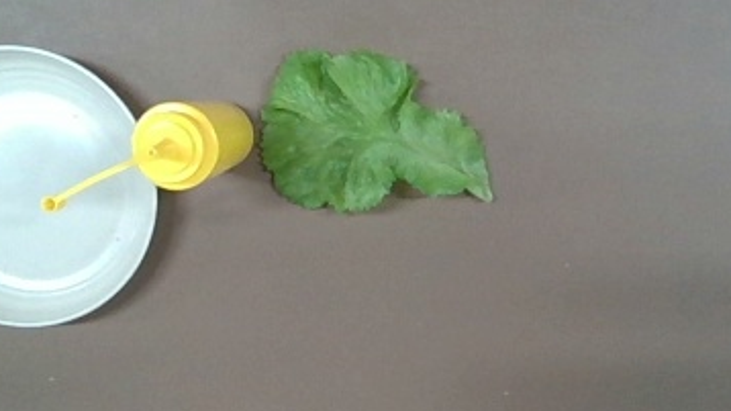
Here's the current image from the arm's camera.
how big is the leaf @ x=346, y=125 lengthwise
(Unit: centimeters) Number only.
14.9
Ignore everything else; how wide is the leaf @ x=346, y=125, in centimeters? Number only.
10.2
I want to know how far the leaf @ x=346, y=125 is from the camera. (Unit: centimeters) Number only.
55.2
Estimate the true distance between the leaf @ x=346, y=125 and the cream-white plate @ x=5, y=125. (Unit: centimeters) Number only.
24.5
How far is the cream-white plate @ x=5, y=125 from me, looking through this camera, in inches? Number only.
22.2
